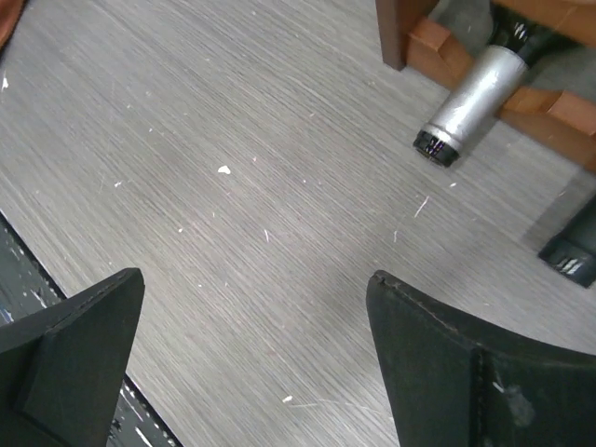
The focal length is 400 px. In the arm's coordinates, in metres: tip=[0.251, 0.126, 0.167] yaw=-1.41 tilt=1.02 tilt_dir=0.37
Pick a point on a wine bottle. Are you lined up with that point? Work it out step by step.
Wine bottle: at (523, 41)
Spot straight below the gripper: (322, 274)
Error right in the picture ≈ 0.123 m
Error up in the picture ≈ 0.127 m
Picture right, in the arm's axes = (cos(yaw), sin(yaw)) = (cos(-1.41), sin(-1.41)) = (0.160, -0.987)
Picture up, in the arm's axes = (-sin(yaw), cos(yaw)) = (0.987, 0.160)
Move = error right × picture right + error up × picture up = 0.123 × (0.160, -0.987) + 0.127 × (0.987, 0.160) = (0.145, -0.101) m
New position = tip + move = (0.251, 0.126) + (0.145, -0.101) = (0.396, 0.025) m
Length of the move = √(0.145² + (-0.101)²) = 0.177 m
Lined up (within 0.02 m)? 0.177 ≥ 0.02, so no
